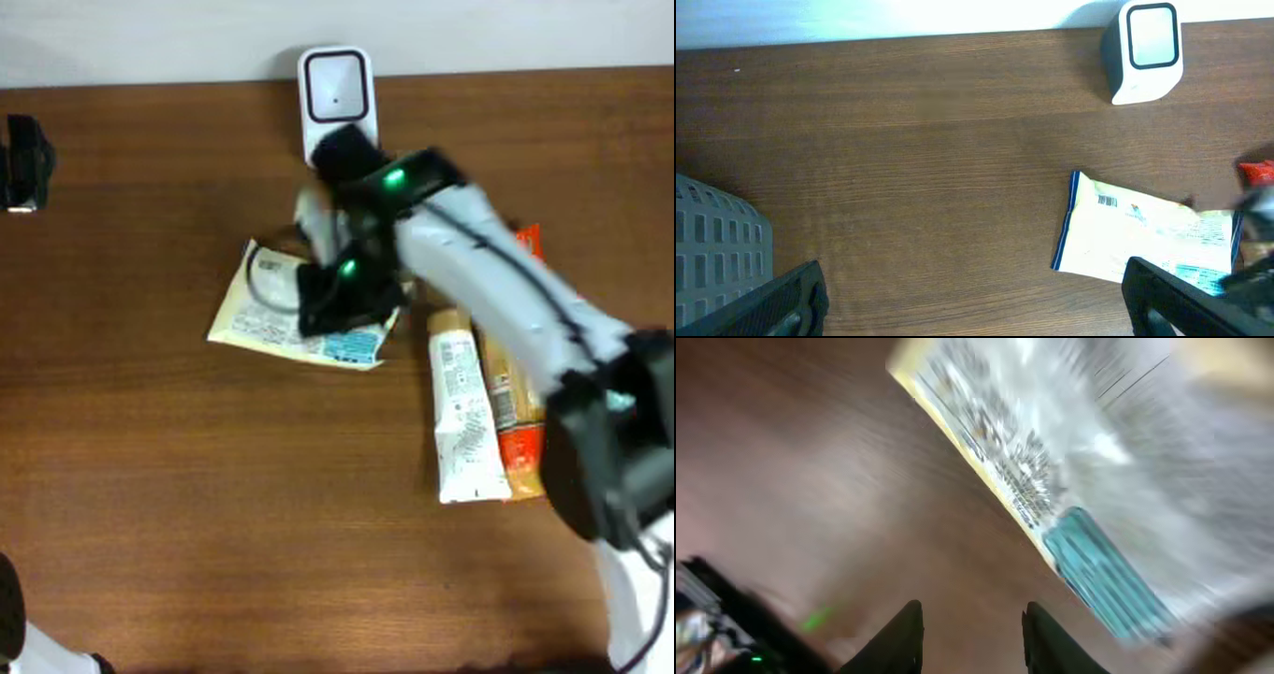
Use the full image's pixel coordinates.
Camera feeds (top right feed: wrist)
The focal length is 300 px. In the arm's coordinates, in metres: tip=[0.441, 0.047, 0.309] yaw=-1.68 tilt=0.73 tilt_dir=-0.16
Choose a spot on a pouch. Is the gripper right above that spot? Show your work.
Pouch: at (1143, 233)
Where the gripper would land: (964, 257)
Error right in the image ≈ 0.249 m
Error up in the image ≈ 0.035 m
Image right, in the arm's axes = (cos(yaw), sin(yaw)) = (cos(-1.68), sin(-1.68)) = (-0.109, -0.994)
Image up, in the arm's axes = (-sin(yaw), cos(yaw)) = (0.994, -0.109)
Move = error right × image right + error up × image up = 0.249 × (-0.109, -0.994) + 0.035 × (0.994, -0.109) = (0.008, -0.251) m
New position = tip + move = (0.441, 0.047) + (0.008, -0.251) = (0.449, -0.204) m
Length of the move = √(0.008² + (-0.251)²) = 0.251 m
Lined up (within 0.02 m)? 0.251 ≥ 0.02, so no
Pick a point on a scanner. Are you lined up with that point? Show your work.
Scanner: at (1148, 47)
Where the gripper would land: (964, 257)
Error right in the image ≈ 0.241 m
Error up in the image ≈ 0.276 m
Image right, in the arm's axes = (cos(yaw), sin(yaw)) = (cos(-1.68), sin(-1.68)) = (-0.109, -0.994)
Image up, in the arm's axes = (-sin(yaw), cos(yaw)) = (0.994, -0.109)
Move = error right × image right + error up × image up = 0.241 × (-0.109, -0.994) + 0.276 × (0.994, -0.109) = (0.248, -0.270) m
New position = tip + move = (0.441, 0.047) + (0.248, -0.270) = (0.689, -0.223) m
Length of the move = √(0.248² + (-0.270)²) = 0.367 m
Lined up (within 0.02 m)? 0.367 ≥ 0.02, so no
